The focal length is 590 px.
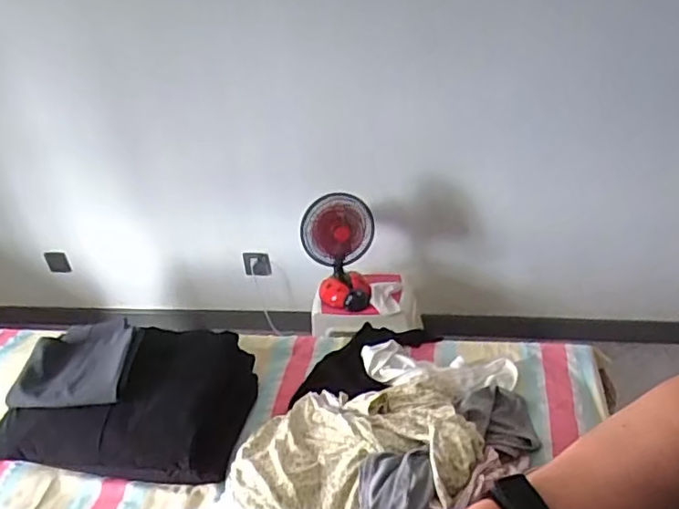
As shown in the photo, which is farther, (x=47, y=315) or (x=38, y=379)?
(x=47, y=315)

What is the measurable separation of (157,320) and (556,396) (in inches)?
65.86

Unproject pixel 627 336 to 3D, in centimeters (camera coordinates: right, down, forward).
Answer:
(59.7, 16.9, 121.9)

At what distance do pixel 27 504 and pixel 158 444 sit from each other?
0.27 metres

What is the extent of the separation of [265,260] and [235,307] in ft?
0.72

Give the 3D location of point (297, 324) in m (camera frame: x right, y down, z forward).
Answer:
(-0.185, 0.304, 2.562)

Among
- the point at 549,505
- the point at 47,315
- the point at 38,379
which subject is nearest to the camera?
the point at 549,505

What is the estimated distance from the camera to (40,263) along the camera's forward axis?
2280 millimetres

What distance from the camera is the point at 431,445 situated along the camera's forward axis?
39.60 inches

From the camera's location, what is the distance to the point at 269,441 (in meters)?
1.11

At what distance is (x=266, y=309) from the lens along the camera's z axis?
8.010ft

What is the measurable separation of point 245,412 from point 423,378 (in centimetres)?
40.4

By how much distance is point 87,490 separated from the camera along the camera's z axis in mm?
1155

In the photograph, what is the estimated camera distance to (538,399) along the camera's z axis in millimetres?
1149

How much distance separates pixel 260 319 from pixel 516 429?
145.0cm

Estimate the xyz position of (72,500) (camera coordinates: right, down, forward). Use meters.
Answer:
(-0.519, 0.478, 1.144)

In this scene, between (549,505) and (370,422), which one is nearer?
(549,505)

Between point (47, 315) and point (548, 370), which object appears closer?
point (548, 370)

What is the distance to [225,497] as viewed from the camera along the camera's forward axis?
3.352ft

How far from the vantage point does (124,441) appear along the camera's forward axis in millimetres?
1162

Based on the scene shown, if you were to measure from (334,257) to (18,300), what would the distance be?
4.779ft

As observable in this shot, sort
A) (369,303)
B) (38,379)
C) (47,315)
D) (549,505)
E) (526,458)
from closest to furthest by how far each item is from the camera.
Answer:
(549,505), (526,458), (38,379), (369,303), (47,315)

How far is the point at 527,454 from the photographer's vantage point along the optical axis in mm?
1093
